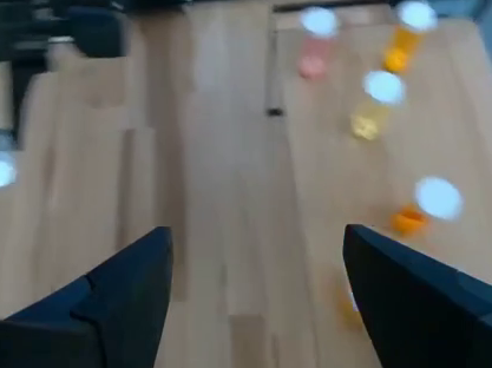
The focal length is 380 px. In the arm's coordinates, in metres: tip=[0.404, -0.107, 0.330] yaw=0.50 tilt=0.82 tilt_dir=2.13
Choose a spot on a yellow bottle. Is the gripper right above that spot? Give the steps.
Yellow bottle: at (384, 85)
Spot straight below the gripper: (257, 332)
Error right in the image ≈ 0.095 m
Error up in the image ≈ 0.150 m
Image right, in the arm's axes = (cos(yaw), sin(yaw)) = (cos(0.50), sin(0.50)) = (0.878, 0.479)
Image up, in the arm's axes = (-sin(yaw), cos(yaw)) = (-0.479, 0.878)
Move = error right × image right + error up × image up = 0.095 × (0.878, 0.479) + 0.150 × (-0.479, 0.878) = (0.012, 0.177) m
Target = tip + move = (0.404, -0.107) + (0.012, 0.177) = (0.416, 0.070) m
Length of the move = √(0.012² + 0.177²) = 0.177 m
Lined up (within 0.02 m)? 0.177 ≥ 0.02, so no
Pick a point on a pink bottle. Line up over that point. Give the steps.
Pink bottle: at (319, 19)
Spot straight below the gripper: (257, 332)
Error right in the image ≈ 0.055 m
Error up in the image ≈ 0.216 m
Image right, in the arm's axes = (cos(yaw), sin(yaw)) = (cos(0.50), sin(0.50)) = (0.878, 0.479)
Image up, in the arm's axes = (-sin(yaw), cos(yaw)) = (-0.479, 0.878)
Move = error right × image right + error up × image up = 0.055 × (0.878, 0.479) + 0.216 × (-0.479, 0.878) = (-0.055, 0.216) m
Target = tip + move = (0.404, -0.107) + (-0.055, 0.216) = (0.349, 0.109) m
Length of the move = √((-0.055)² + 0.216²) = 0.223 m
Lined up to begin with (within 0.02 m)? 0.223 ≥ 0.02, so no
